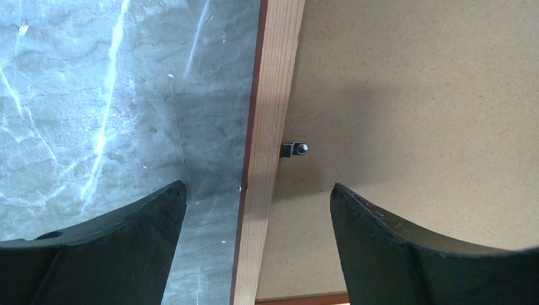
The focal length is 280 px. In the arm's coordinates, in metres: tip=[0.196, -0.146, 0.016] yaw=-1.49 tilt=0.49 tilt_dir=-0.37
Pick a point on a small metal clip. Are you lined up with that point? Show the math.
Small metal clip: pixel (296, 149)
Going straight down, the gripper lands at: (255, 181)
Gap right in the picture ≈ 0.023 m
Gap up in the picture ≈ 0.016 m
Picture right, in the arm's axes = (cos(yaw), sin(yaw)) = (cos(-1.49), sin(-1.49)) = (0.081, -0.997)
Picture up, in the arm's axes = (-sin(yaw), cos(yaw)) = (0.997, 0.081)
Move = gap right × picture right + gap up × picture up = 0.023 × (0.081, -0.997) + 0.016 × (0.997, 0.081) = (0.018, -0.022) m
New position = tip + move = (0.196, -0.146) + (0.018, -0.022) = (0.214, -0.168) m
Length of the move = √(0.018² + (-0.022)²) = 0.028 m
Lined up (within 0.02 m)? 0.028 ≥ 0.02, so no
